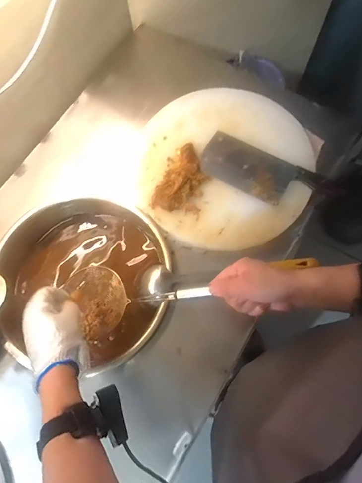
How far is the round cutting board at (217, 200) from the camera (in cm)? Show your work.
Opposite edges: (137, 168), (315, 168)
True span ~ 36.5 cm
Span in the image = 315 - 137 = 178 px
Focal length ~ 330 px
Depth = focal length * true span / span in the image = 330 * 36.5 / 178 = 67.7 cm
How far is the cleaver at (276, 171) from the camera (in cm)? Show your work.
Opposite edges: (208, 142), (339, 192)
True span ~ 27.7 cm
Span in the image = sqrt((339 - 208)**2 + (192 - 142)**2) = 140 px
Depth = focal length * true span / span in the image = 330 * 27.7 / 140 = 65.3 cm
